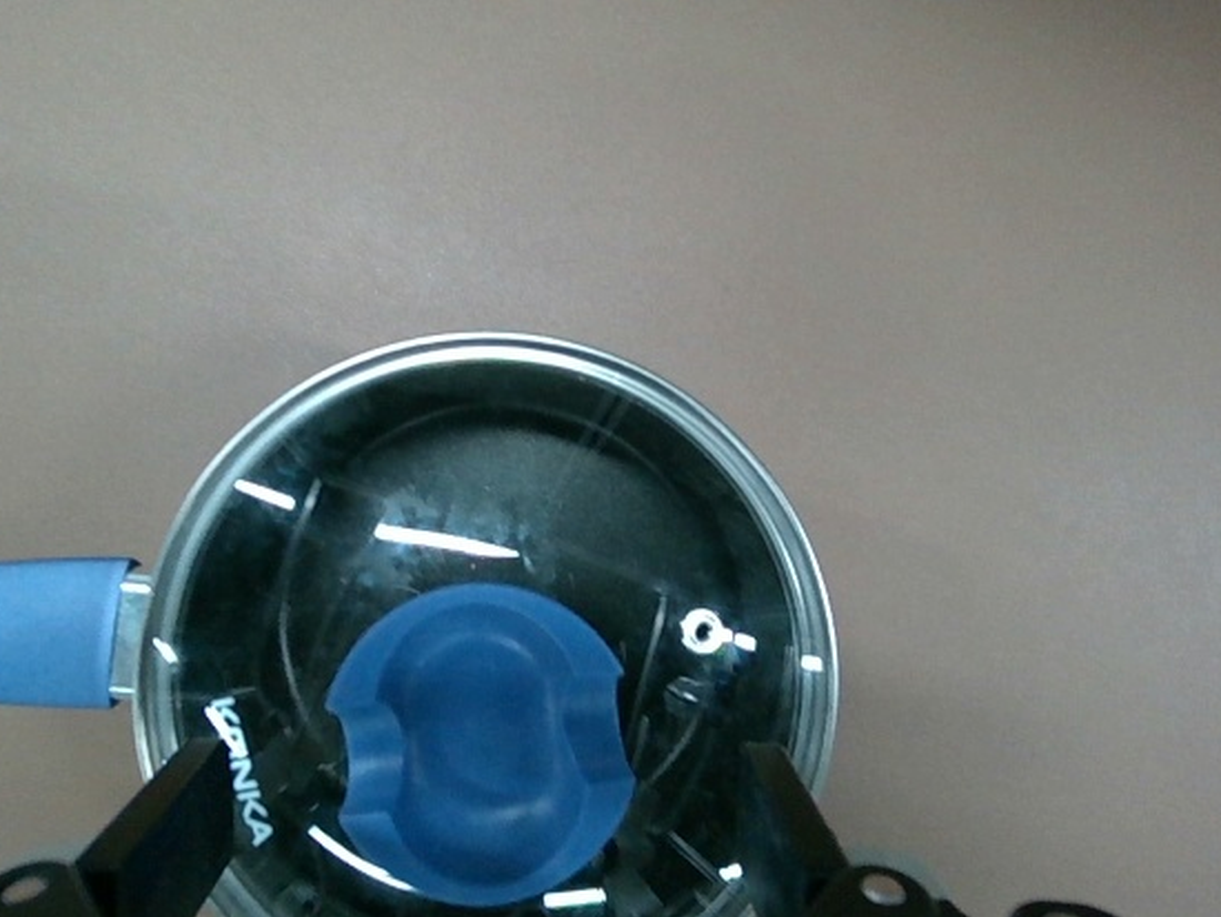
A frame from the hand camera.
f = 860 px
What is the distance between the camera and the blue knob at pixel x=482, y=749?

164 mm

